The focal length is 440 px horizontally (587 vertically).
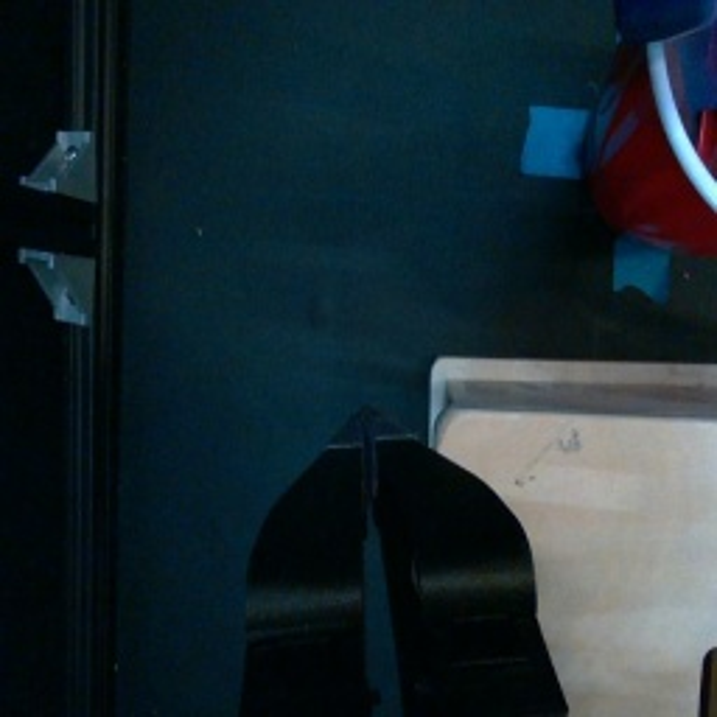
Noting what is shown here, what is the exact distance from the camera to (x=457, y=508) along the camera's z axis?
0.08 m

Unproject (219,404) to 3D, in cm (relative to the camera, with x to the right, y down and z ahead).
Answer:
(-9.7, 2.4, 30.5)

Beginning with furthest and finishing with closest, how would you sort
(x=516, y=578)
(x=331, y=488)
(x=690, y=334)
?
(x=690, y=334), (x=331, y=488), (x=516, y=578)

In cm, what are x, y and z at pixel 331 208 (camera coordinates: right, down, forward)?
(-1.7, -7.3, 28.5)

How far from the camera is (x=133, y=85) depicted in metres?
0.29

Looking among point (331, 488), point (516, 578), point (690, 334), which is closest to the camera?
point (516, 578)

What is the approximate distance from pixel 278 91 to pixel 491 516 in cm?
26.4

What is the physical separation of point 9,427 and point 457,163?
30.0 cm

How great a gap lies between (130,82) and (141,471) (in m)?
0.20

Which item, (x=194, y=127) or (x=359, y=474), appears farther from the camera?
(x=194, y=127)

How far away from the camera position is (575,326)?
0.901 feet

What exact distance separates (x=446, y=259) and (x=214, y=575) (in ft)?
0.77

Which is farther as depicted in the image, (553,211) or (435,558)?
(553,211)

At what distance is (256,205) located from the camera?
11.41 inches

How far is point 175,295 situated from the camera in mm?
301

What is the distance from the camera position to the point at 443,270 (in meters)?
0.28

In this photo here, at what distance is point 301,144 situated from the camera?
0.28 meters

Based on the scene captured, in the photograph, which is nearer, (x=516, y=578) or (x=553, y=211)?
(x=516, y=578)

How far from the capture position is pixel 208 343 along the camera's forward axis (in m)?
0.30

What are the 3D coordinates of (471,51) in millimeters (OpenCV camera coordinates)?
(70, -143, 269)

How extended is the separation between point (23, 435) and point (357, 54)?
0.28 metres

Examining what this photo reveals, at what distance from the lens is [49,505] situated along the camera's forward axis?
29.1 cm

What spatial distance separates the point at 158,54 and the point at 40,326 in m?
0.15
